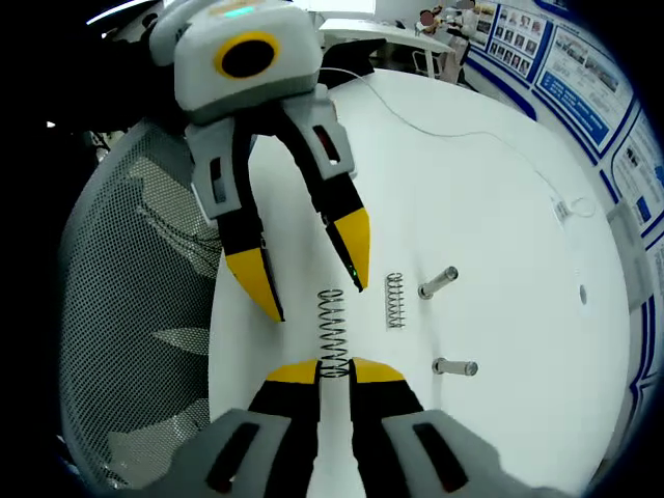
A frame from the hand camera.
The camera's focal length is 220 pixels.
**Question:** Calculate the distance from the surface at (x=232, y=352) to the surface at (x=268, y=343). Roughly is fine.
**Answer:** approx 0.04 m

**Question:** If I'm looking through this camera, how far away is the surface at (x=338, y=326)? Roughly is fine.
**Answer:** Close to 0.20 m.

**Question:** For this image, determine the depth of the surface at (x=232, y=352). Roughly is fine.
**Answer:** About 0.18 m from the camera.

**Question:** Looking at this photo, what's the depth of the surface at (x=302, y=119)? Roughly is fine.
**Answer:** About 0.11 m.

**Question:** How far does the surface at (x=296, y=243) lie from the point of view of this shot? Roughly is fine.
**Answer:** The depth is 0.23 m.

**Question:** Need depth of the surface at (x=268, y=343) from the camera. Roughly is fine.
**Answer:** It's roughly 0.19 m from the lens.

